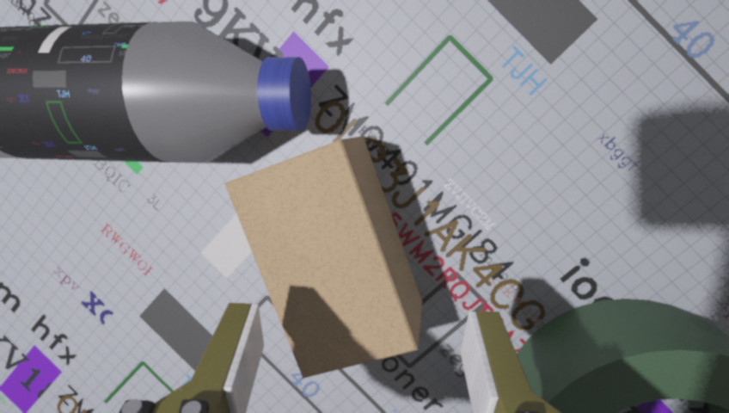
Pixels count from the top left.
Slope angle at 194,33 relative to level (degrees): 65
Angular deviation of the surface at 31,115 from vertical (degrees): 72
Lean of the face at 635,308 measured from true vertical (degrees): 0
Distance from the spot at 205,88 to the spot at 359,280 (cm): 9.5
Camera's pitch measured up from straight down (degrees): 14
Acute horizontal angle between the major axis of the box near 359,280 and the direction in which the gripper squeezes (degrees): 68
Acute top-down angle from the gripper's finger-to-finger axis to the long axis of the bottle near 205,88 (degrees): 1
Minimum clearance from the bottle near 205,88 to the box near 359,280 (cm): 1.0
